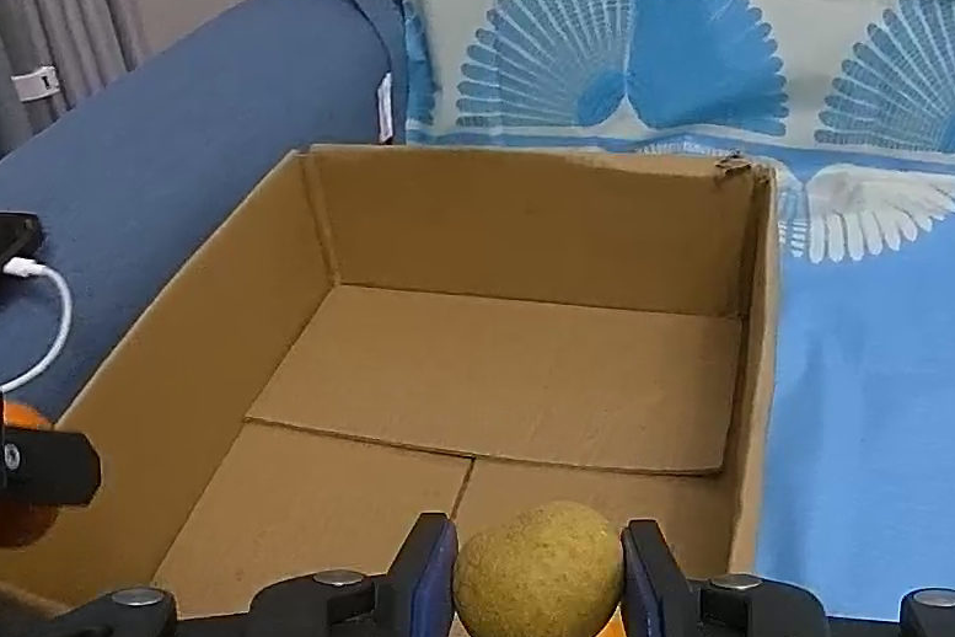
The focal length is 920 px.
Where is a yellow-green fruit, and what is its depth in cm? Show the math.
Pixel: (537, 584)
Edges: (460, 620), (620, 551)
Size in pixels = √((620 − 460)² + (620 − 551)²) = 174 px
Physical size ≈ 2.4 cm
Distance from the camera = focal length × physical size / size in pixels = 920 × 2.4 / 174 = 12.7 cm
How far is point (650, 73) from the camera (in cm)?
71.0
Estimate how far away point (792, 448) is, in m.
0.483
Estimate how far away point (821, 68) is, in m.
0.667
